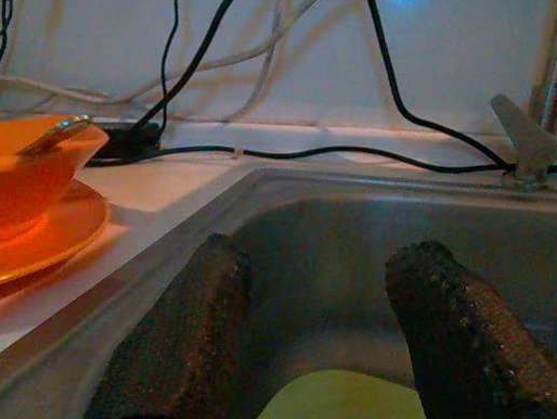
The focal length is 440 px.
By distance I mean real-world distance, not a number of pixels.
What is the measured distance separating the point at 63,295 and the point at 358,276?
0.25 meters

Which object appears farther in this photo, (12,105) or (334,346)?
(12,105)

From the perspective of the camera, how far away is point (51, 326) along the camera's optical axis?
19.2cm

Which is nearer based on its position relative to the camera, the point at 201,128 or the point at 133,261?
the point at 133,261

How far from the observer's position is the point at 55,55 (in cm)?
53.1

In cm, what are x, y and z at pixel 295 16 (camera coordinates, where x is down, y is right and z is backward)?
(-17.8, 1.6, -40.5)

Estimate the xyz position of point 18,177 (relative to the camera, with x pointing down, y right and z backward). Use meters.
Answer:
(-0.016, -0.131, -0.222)

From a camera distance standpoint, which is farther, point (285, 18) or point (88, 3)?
point (88, 3)

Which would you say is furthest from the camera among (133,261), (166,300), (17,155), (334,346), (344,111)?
(344,111)

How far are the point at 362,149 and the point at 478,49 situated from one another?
14.3 centimetres

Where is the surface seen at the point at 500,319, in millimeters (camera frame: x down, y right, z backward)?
(17, 35, -67)

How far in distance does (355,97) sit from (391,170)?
0.285ft

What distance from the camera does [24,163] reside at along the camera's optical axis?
217 millimetres

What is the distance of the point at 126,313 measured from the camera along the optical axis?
0.679 feet

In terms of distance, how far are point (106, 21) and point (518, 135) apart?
0.44m

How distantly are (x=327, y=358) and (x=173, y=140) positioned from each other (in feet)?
0.99

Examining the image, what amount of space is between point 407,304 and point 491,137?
1.277 feet

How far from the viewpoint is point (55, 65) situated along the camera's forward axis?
536mm

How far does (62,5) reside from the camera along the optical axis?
50.5cm

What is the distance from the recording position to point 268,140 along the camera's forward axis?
19.30 inches

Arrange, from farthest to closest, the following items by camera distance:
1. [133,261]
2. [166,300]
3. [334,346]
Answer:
[334,346]
[133,261]
[166,300]

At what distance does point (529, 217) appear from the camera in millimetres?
358

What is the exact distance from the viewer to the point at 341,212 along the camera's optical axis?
0.38 metres
